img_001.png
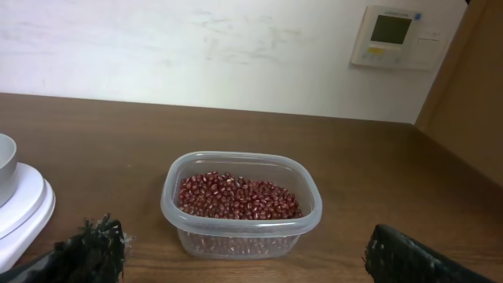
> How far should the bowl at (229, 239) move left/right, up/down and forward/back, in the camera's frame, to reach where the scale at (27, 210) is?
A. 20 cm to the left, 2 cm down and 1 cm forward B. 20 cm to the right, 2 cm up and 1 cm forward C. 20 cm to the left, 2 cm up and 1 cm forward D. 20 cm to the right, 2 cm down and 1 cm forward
C. 20 cm to the left, 2 cm up and 1 cm forward
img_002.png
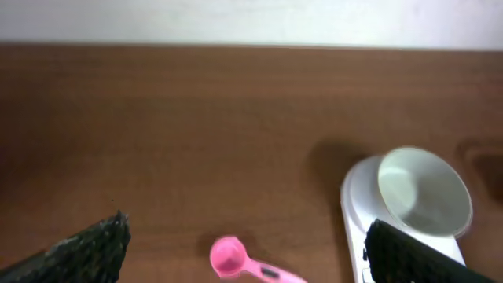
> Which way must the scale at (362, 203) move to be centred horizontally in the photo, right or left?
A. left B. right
A. left
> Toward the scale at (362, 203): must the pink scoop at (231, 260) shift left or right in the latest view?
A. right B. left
A. right
